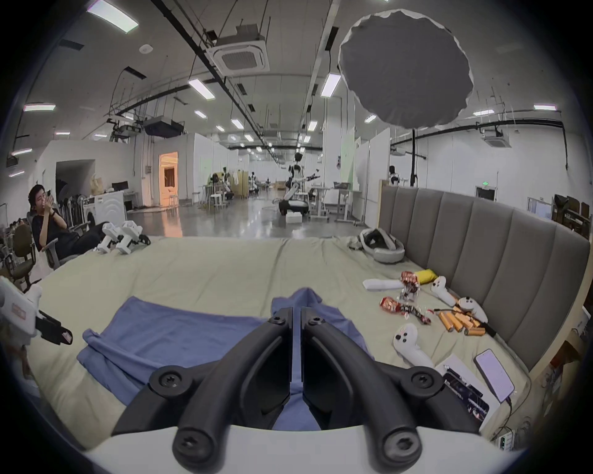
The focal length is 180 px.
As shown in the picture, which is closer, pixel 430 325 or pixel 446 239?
pixel 430 325

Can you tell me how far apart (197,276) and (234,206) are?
17.453 feet

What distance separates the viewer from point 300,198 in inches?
185.26

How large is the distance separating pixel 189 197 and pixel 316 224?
5.52m

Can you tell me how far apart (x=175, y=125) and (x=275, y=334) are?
26.620 feet

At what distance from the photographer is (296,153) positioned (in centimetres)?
399.4

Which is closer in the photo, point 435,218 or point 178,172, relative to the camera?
point 435,218

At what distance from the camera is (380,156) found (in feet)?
8.22

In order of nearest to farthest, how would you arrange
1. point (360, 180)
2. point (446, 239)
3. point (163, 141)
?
point (446, 239) < point (360, 180) < point (163, 141)

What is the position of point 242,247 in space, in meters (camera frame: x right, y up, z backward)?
(-0.276, -0.048, -0.870)

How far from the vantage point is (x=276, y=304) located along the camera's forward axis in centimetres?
45.9

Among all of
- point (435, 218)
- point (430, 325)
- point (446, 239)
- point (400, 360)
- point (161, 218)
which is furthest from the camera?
point (161, 218)

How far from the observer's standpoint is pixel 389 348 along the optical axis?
1.007 feet

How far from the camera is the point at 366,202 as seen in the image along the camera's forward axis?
10.961ft

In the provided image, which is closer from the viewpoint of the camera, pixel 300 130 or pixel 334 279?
pixel 334 279

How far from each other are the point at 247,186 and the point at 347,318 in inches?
273.81

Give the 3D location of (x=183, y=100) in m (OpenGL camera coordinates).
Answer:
(-4.305, 5.237, -4.395)

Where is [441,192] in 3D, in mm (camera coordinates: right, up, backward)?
(583, 180, -535)

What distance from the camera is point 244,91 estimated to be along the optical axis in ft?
16.82

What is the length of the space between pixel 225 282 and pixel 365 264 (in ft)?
1.83

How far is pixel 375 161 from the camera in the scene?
2772 mm

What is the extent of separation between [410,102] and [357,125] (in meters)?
6.27

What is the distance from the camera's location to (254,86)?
4904 millimetres
